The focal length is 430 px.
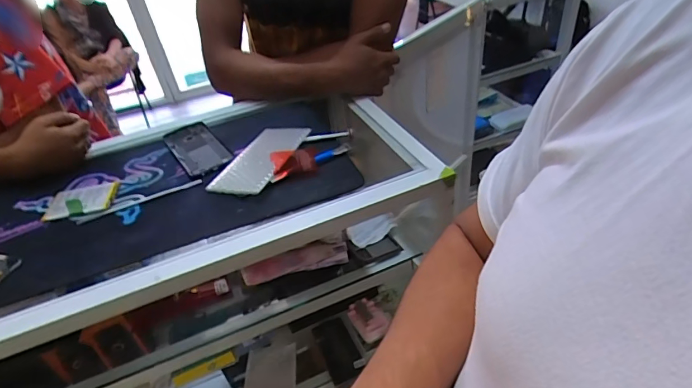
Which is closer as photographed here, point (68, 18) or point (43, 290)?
point (43, 290)

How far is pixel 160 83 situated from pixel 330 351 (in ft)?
6.144

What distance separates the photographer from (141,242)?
1.714 feet

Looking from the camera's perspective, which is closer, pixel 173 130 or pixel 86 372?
pixel 173 130

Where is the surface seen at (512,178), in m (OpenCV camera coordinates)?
(0.130, -0.012, 0.334)

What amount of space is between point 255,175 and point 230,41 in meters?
0.293

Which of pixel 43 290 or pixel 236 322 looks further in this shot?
pixel 236 322

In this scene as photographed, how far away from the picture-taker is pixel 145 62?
2.034 meters

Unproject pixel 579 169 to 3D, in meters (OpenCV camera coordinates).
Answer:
(0.125, -0.013, 0.228)

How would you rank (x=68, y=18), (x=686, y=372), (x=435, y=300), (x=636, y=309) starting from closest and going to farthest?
1. (x=686, y=372)
2. (x=636, y=309)
3. (x=435, y=300)
4. (x=68, y=18)

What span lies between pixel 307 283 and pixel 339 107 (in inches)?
12.84

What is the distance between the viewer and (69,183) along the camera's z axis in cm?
62.2

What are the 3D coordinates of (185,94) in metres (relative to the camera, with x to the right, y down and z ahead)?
(-0.972, -0.603, 2.587)

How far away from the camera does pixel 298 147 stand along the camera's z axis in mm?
644

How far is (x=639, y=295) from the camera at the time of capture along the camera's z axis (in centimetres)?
17.4

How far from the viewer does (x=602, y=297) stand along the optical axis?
188 millimetres

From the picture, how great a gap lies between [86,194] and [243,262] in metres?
0.270

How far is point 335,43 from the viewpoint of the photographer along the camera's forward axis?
2.506 ft

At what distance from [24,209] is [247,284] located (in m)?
0.329

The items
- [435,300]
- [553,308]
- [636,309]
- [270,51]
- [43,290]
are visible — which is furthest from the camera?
[270,51]

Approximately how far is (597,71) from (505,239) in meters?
0.112

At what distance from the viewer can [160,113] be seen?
2.445 m

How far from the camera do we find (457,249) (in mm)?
400
